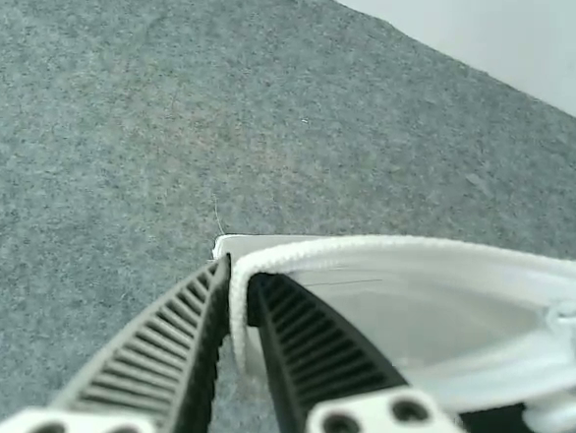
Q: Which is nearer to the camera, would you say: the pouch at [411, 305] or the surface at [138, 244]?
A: The pouch at [411, 305]
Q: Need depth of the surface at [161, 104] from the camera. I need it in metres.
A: 0.39 metres
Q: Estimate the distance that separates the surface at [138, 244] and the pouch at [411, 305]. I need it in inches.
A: 9 inches
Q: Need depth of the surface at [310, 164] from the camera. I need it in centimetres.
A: 38 centimetres
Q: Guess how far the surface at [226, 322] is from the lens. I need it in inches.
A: 5 inches
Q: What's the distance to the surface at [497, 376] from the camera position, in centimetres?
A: 14 centimetres
